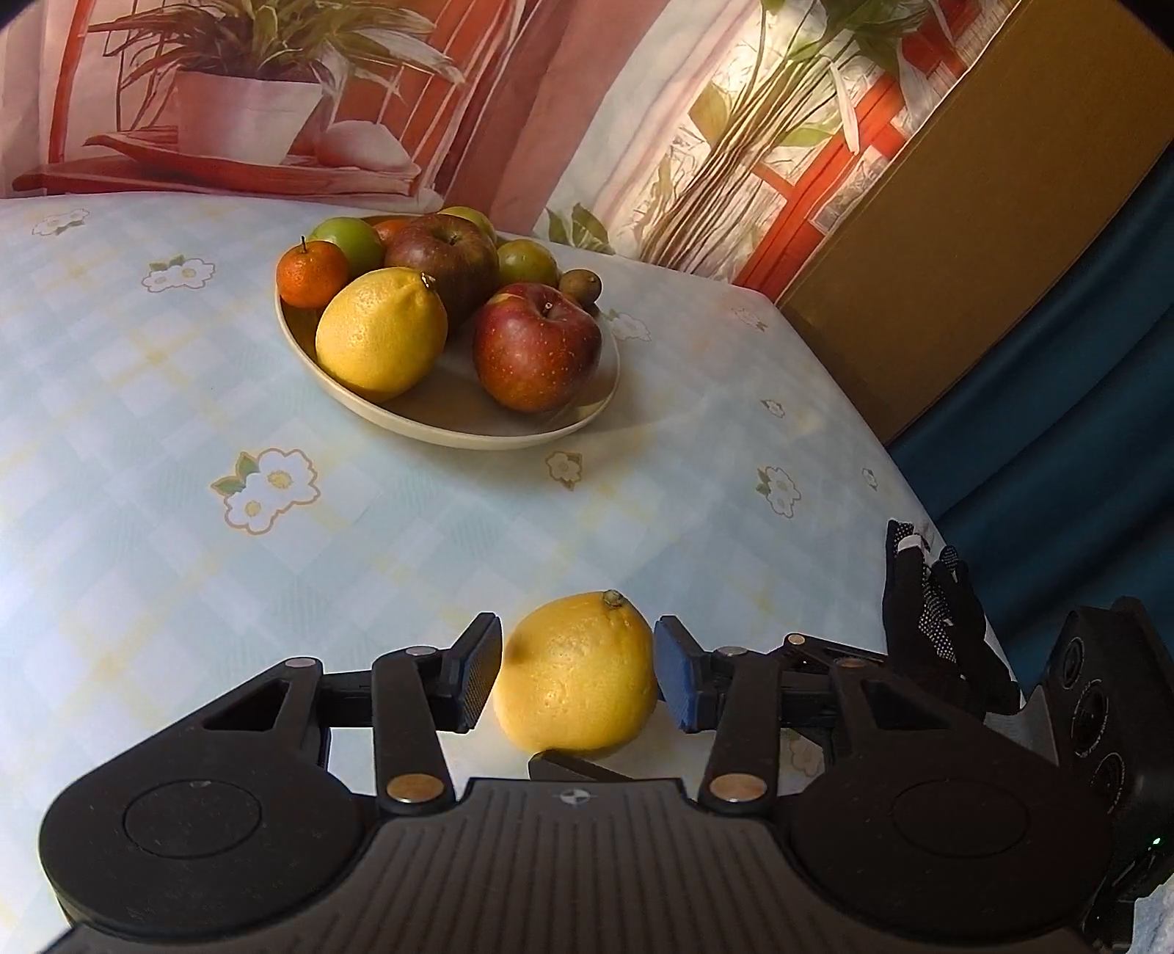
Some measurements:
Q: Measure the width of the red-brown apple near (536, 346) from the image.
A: Edge to edge, the red-brown apple near (536, 346) spans 0.060m.
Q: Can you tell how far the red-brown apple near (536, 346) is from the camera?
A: The estimated depth of the red-brown apple near (536, 346) from the camera is 0.239m.
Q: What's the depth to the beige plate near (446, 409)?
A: Looking through the camera, the beige plate near (446, 409) is about 0.257m away.
